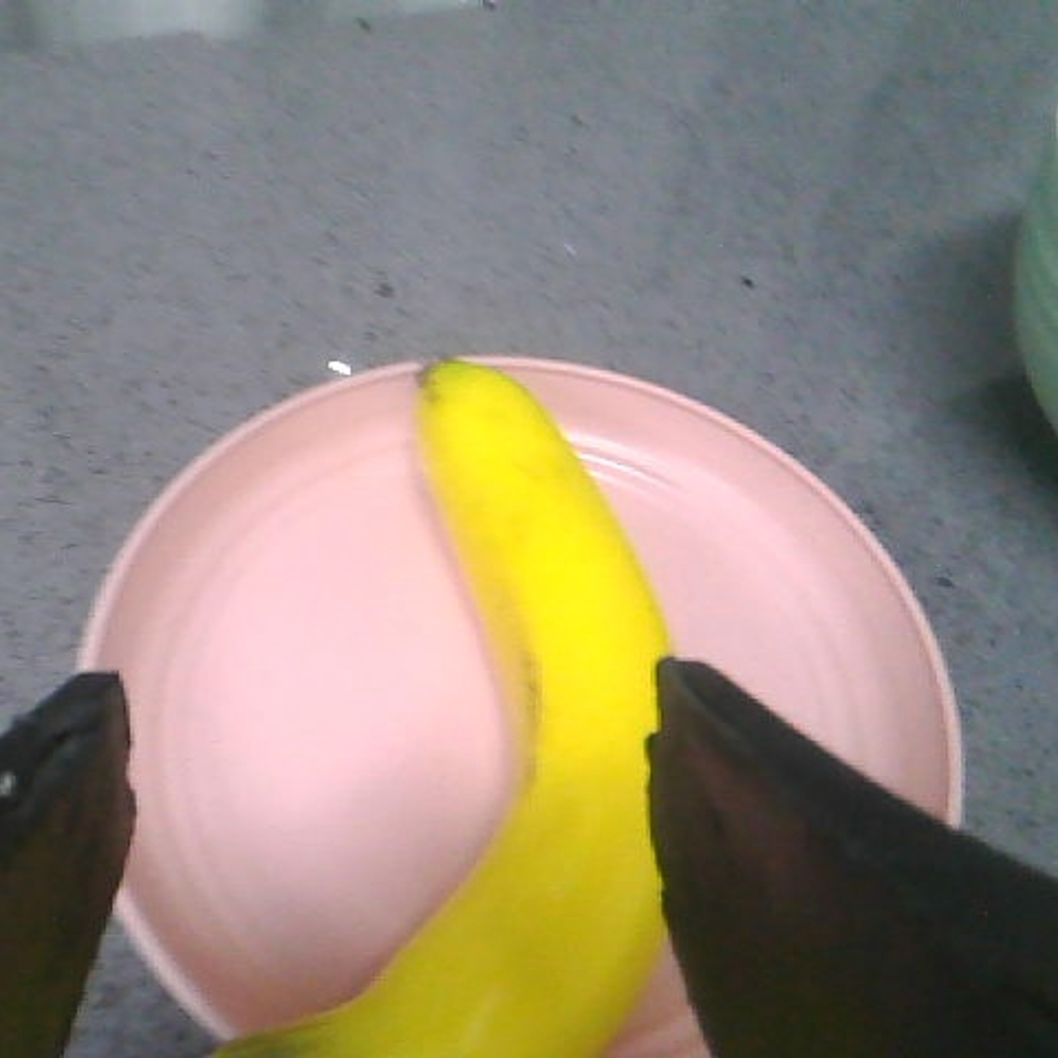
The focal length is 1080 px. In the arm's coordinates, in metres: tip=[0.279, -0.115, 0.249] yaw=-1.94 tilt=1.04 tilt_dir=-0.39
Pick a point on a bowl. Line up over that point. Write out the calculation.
Bowl: pixel (283, 618)
Going straight down, the gripper lands at: (341, 1022)
Gap right in the picture ≈ -0.018 m
Gap up in the picture ≈ 0.106 m
Picture right, in the arm's axes = (cos(yaw), sin(yaw)) = (cos(-1.94), sin(-1.94)) = (-0.361, -0.933)
Picture up, in the arm's axes = (-sin(yaw), cos(yaw)) = (0.933, -0.361)
Move = gap right · picture right + gap up · picture up = -0.018 · (-0.361, -0.933) + 0.106 · (0.933, -0.361) = (0.105, -0.021) m
Goal = tip + move = (0.279, -0.115) + (0.105, -0.021) = (0.384, -0.136) m
Length of the move = √(0.105² + (-0.021)²) = 0.107 m
Lined up to begin with (within 0.02 m)? 0.107 ≥ 0.02, so no
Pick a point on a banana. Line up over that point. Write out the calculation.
Banana: pixel (532, 964)
Going straight down, the gripper lands at: (341, 1022)
Gap right in the picture ≈ 0.032 m
Gap up in the picture ≈ 0.008 m
Picture right, in the arm's axes = (cos(yaw), sin(yaw)) = (cos(-1.94), sin(-1.94)) = (-0.361, -0.933)
Picture up, in the arm's axes = (-sin(yaw), cos(yaw)) = (0.933, -0.361)
Move = gap right · picture right + gap up · picture up = 0.032 · (-0.361, -0.933) + 0.008 · (0.933, -0.361) = (-0.004, -0.033) m
Goal = tip + move = (0.279, -0.115) + (-0.004, -0.033) = (0.275, -0.148) m
Length of the move = √((-0.004)² + (-0.033)²) = 0.033 m
Lined up to begin with (within 0.02 m)? 0.033 ≥ 0.02, so no
